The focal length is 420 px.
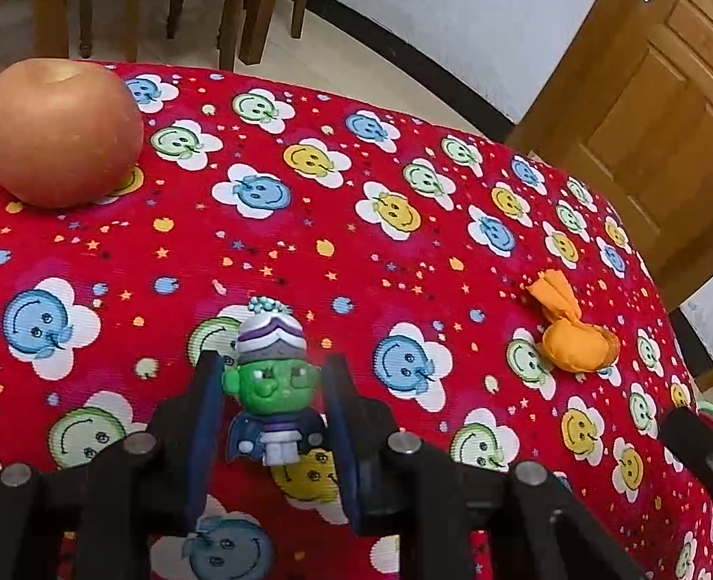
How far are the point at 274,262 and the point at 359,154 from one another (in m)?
0.103

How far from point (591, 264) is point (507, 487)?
0.878 ft

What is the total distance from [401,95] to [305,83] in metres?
0.414

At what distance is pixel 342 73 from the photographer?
1486 mm

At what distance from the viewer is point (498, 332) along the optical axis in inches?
8.12

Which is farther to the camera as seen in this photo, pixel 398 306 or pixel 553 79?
pixel 553 79

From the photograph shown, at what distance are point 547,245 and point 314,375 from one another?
22.0 cm

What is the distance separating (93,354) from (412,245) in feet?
0.517

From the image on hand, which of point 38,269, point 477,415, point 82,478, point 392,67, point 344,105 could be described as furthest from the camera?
point 392,67

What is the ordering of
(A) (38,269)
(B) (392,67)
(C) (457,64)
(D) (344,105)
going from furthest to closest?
(B) (392,67) > (C) (457,64) > (D) (344,105) > (A) (38,269)

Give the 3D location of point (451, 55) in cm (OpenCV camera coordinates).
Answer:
(43.5, -94.9, 152.8)

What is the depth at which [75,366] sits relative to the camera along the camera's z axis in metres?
0.121

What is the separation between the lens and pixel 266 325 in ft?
0.387

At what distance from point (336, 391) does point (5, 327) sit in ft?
0.402

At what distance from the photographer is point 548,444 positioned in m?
0.180

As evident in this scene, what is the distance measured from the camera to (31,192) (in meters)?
0.131

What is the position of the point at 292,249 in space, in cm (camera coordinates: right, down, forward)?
(-2.8, -1.8, 18.5)

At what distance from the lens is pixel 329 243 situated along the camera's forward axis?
0.643ft

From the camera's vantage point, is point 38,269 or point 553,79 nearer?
point 38,269

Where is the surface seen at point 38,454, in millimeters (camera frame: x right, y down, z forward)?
(-98, 56, 99)

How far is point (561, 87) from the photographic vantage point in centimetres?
129.5

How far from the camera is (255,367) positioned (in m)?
0.111

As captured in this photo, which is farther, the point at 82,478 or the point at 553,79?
the point at 553,79
